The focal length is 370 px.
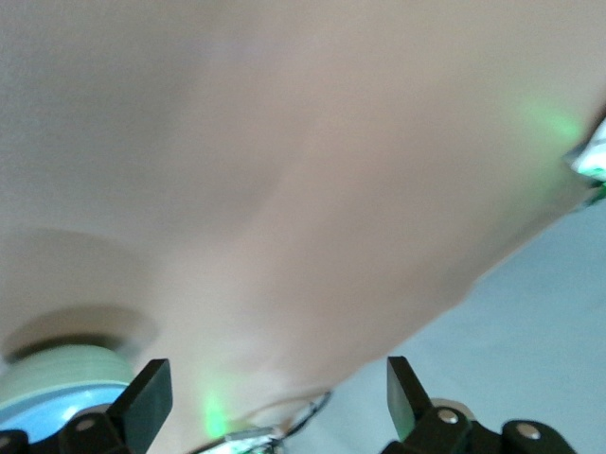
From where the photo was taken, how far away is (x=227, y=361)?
0.528m

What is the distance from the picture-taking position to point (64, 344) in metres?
0.354

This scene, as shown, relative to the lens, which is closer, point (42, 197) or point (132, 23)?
point (132, 23)

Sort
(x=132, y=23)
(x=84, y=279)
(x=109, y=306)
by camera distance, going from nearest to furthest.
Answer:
(x=132, y=23), (x=84, y=279), (x=109, y=306)

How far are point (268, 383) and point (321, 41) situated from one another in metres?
0.611

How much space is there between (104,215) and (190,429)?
0.629 m

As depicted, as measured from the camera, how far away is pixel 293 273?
0.413 metres

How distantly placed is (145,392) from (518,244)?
0.634m

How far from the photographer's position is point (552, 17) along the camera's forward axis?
0.894ft

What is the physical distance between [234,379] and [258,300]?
244 mm

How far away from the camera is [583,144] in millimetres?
434

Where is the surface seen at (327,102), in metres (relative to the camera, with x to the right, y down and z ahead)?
(0.015, -0.088, 0.256)

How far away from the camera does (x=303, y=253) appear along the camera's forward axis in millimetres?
389

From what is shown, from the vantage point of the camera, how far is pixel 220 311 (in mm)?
414

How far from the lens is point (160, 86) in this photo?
20.7cm

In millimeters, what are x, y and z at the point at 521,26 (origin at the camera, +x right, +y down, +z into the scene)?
(160, -149, 268)

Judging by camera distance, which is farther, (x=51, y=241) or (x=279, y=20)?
(x=51, y=241)

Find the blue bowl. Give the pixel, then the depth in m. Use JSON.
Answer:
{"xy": [38, 412], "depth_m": 0.302}
